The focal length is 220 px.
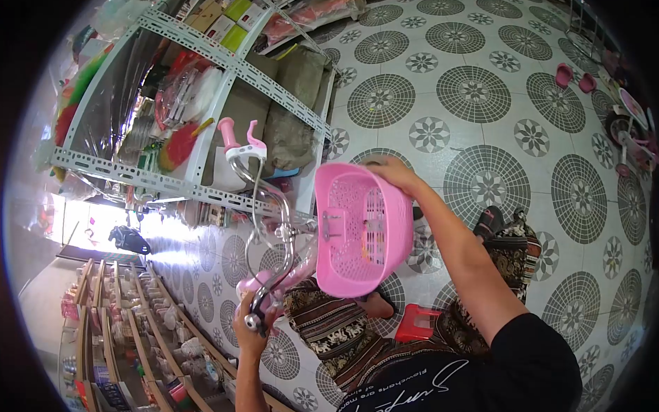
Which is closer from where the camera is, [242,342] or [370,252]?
[242,342]

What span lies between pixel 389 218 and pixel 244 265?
4.287ft

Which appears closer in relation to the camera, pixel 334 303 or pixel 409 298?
pixel 334 303

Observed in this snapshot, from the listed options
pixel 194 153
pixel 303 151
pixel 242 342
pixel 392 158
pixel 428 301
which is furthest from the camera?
pixel 303 151

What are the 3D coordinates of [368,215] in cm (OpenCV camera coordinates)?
(9.8, 2.2, 52.6)

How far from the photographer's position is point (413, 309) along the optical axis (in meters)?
0.694

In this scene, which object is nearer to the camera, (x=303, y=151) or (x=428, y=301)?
(x=428, y=301)

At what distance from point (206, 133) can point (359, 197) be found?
19.72 inches

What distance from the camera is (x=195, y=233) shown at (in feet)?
6.398

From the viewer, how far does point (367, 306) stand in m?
0.751

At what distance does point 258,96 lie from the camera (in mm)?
881

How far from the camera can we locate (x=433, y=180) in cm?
80.8

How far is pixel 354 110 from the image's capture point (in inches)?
43.58

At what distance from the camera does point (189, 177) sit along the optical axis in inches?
21.77

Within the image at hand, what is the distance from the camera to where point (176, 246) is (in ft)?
7.462

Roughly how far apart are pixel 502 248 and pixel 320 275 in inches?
14.69

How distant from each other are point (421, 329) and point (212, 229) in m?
1.782

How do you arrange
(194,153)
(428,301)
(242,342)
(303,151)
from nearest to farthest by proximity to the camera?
(242,342), (194,153), (428,301), (303,151)

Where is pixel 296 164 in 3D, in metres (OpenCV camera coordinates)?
(-0.148, -0.187, 0.947)

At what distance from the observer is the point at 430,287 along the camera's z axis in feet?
2.381

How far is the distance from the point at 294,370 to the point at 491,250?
1200 mm

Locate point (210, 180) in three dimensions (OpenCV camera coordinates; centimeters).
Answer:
(-46.2, -10.3, 74.0)

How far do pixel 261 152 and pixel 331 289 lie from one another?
0.304m
